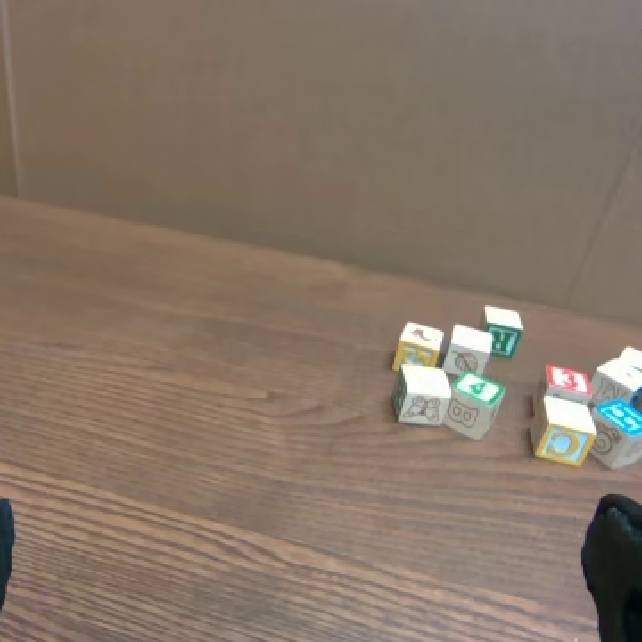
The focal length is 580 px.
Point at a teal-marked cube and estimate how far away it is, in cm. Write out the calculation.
Pixel: (502, 327)
Endpoints: (502, 309), (502, 357)
Size in pixels = 357 - 309 = 48 px
Physical size: about 4.1 cm
Distance from the camera = focal length * physical size / size in pixels = 580 * 4.1 / 48 = 49.5 cm
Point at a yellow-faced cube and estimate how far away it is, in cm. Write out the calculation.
Pixel: (562, 430)
Endpoints: (556, 460), (571, 401)
Size in pixels = sqrt((571 - 556)^2 + (460 - 401)^2) = 61 px
Physical size: about 4.0 cm
Distance from the camera = focal length * physical size / size in pixels = 580 * 4.0 / 61 = 38.0 cm
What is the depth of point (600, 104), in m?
0.52
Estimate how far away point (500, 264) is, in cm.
60.7
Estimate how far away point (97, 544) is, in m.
0.28
